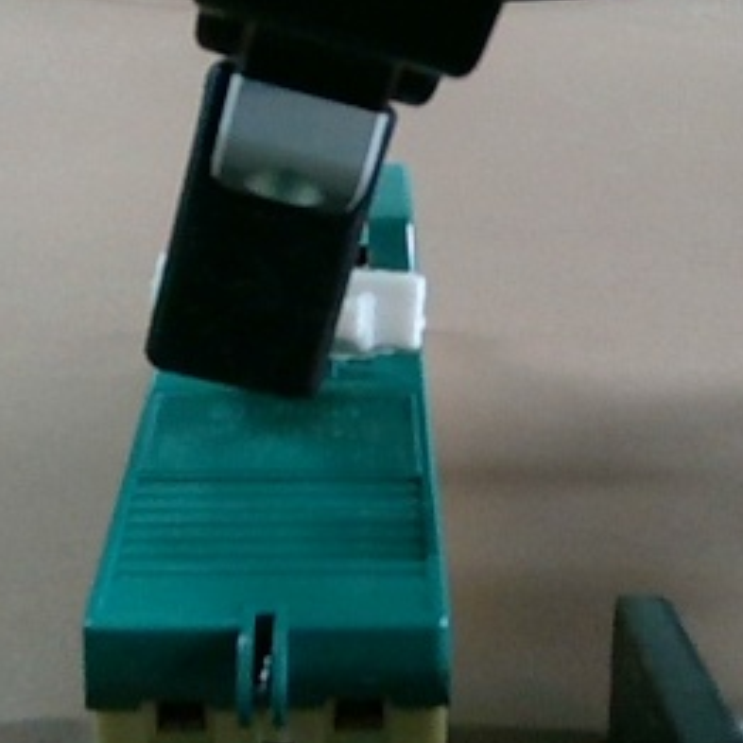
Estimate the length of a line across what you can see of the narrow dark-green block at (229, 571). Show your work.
True size ≈ 4.3 cm
Opposite edges: (99, 575), (444, 567)
Size in pixels = √((444 - 99)² + (575 - 567)²) = 345 px
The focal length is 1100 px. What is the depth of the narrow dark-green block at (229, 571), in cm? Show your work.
Depth = focal length · true size / size in pixels = 1100 · 4.3 / 345 = 13.7 cm
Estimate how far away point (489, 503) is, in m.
0.196
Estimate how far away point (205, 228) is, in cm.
14.4
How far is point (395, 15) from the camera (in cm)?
12.4
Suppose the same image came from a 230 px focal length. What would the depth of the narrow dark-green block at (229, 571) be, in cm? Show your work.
Depth = focal length · true size / size in pixels = 230 · 4.3 / 345 = 2.9 cm
